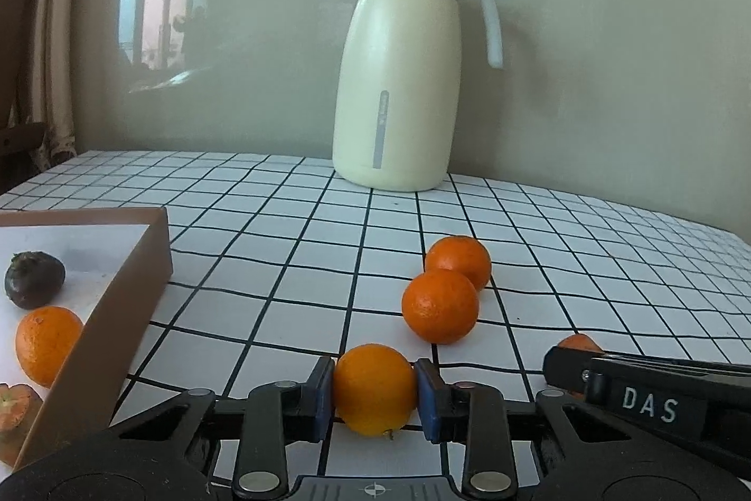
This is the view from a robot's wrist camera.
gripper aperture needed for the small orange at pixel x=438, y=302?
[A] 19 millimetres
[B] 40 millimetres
B
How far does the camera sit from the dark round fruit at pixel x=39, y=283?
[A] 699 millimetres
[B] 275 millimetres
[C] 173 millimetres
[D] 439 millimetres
C
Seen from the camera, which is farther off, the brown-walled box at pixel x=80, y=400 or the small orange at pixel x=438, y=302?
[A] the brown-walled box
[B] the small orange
B
